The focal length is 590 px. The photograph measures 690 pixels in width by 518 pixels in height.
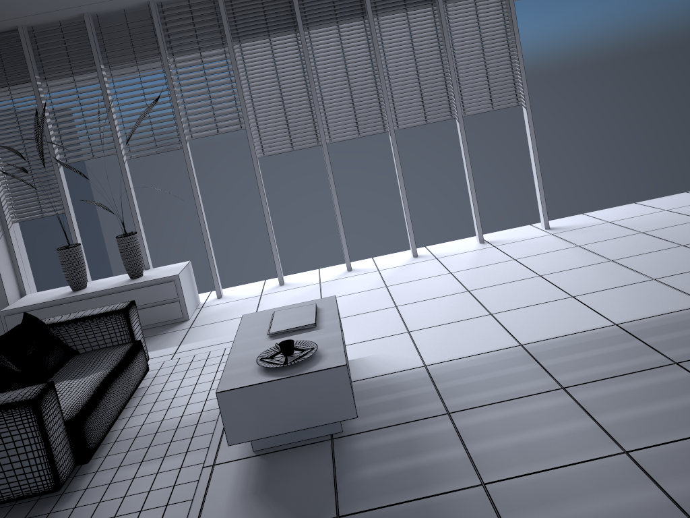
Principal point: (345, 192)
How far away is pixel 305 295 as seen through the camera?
223 inches

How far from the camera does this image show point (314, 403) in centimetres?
291

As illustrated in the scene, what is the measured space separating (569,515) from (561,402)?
2.66ft

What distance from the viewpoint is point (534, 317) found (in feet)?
13.2

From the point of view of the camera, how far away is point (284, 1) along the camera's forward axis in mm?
6002

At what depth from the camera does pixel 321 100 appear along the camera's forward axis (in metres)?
6.13

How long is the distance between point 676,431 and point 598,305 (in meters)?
1.54

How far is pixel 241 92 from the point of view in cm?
596

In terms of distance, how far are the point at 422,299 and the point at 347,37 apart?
2828 mm

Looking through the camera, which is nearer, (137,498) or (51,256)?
(137,498)

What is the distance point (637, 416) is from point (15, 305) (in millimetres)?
5282

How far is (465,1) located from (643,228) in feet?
9.32

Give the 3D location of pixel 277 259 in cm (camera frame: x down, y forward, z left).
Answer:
(69, 617, 70)

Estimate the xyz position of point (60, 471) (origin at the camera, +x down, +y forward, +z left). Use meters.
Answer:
(1.37, 2.91, 1.39)

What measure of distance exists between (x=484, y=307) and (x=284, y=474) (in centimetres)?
214

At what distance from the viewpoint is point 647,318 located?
3.66m

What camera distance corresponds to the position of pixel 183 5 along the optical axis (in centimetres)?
615

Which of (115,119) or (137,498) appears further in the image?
(115,119)

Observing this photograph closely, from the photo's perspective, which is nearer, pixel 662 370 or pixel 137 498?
pixel 137 498

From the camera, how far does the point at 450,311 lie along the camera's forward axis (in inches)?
175

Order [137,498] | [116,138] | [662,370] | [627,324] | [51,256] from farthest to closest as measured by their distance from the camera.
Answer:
[51,256], [116,138], [627,324], [662,370], [137,498]

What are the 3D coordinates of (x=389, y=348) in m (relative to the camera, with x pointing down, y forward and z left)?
(1.04, 3.99, -0.30)

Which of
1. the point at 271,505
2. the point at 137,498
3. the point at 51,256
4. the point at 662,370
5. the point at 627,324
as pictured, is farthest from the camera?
the point at 51,256
